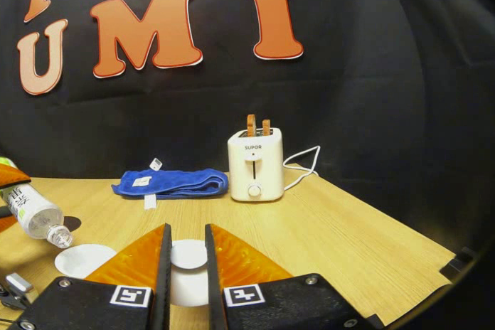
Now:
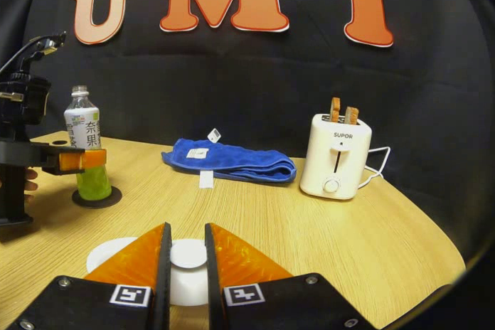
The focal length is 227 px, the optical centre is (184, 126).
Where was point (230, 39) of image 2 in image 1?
[154, 77]
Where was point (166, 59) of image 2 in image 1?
[102, 102]
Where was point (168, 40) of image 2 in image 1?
[102, 85]
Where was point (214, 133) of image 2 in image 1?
[155, 162]
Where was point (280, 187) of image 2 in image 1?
[214, 198]
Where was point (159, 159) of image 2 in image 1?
[110, 191]
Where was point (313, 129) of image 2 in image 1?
[229, 147]
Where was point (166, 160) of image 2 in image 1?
[116, 191]
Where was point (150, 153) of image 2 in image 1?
[102, 187]
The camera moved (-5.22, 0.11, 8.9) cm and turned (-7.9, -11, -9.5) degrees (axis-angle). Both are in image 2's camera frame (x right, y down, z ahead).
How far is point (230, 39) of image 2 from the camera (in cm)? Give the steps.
In image 1: (154, 77)
Lens distortion: too large to triangulate
Depth: about 55.1 cm
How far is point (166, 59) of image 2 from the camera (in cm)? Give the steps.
In image 1: (102, 102)
Lens distortion: too large to triangulate
Depth: about 63.1 cm
